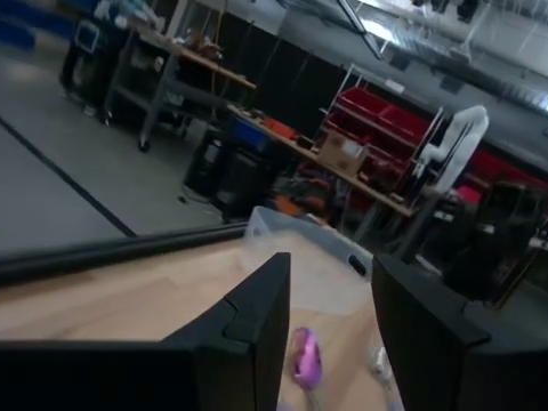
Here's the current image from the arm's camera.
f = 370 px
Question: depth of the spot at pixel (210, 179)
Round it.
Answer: Depth: 10 ft.

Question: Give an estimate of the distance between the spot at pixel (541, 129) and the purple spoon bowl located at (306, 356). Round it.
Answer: Around 16 ft, point to point.

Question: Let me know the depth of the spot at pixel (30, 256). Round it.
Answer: Estimated at 1 ft.

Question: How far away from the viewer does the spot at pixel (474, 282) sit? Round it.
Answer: The spot at pixel (474, 282) sits about 2 ft away.

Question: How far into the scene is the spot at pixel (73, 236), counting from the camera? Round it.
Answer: It's 6 ft away.

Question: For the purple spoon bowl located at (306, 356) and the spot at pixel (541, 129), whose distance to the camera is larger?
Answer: The spot at pixel (541, 129) is more distant.

